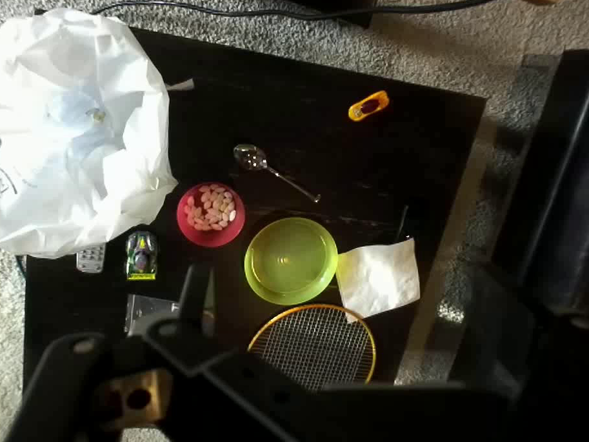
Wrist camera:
- How far away from the viewer does the tall bin at column 61, row 135 sit? Use metres.
- The camera is 0.552 meters from the tall bin at column 61, row 135.
- How far from the camera would you say the spot at pixel column 429, row 68 is? Use metres.
- 1.297 meters or so.
- Is the spot at pixel column 344, row 53 further back in the scene than the spot at pixel column 27, row 137?
- yes
- Determine whether the spot at pixel column 256, row 295 is positioned at a distance of less than 0.39 meters from the camera.
- no
- Estimate depth: the spot at pixel column 554, row 58. Use metres.
- Around 1.313 meters.
- Need depth of the spot at pixel column 346, row 84 from the camera. Use metres.
- Somewhere near 0.855 meters.
